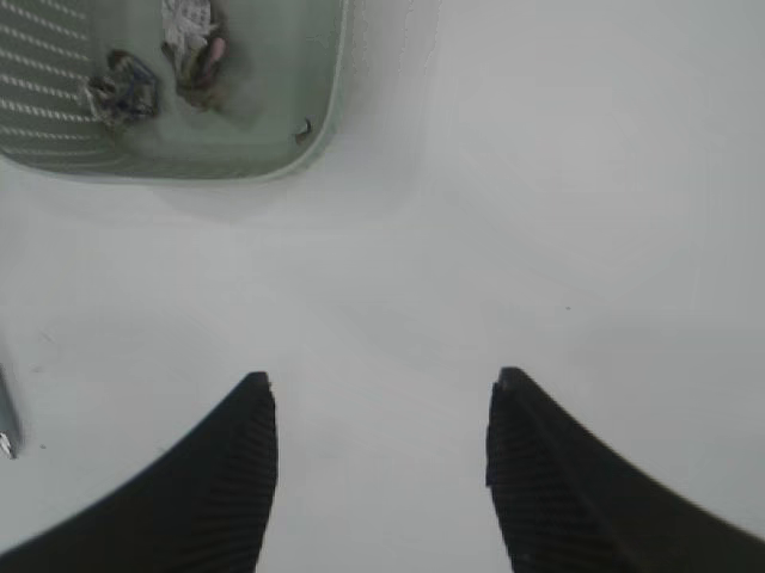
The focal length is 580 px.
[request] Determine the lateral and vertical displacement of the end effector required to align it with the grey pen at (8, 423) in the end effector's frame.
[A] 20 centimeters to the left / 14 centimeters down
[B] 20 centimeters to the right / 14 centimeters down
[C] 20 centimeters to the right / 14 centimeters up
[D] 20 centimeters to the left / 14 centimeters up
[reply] A
